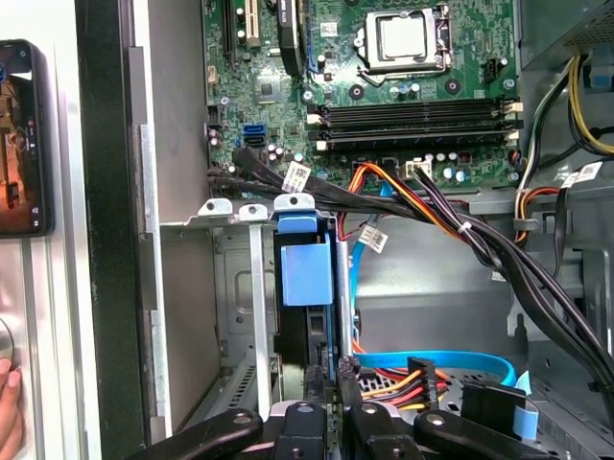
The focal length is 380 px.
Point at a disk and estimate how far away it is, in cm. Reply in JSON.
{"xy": [304, 279], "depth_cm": 16.3}
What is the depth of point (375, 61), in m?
0.29
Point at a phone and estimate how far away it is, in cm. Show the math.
Pixel: (22, 140)
Edge pixels: (26, 42), (26, 236)
Size in pixels = 236 - 42 = 194 px
Physical size ≈ 16.3 cm
Distance = focal length × physical size / size in pixels = 380 × 16.3 / 194 = 31.9 cm
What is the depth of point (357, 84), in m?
0.30
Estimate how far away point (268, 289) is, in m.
0.17
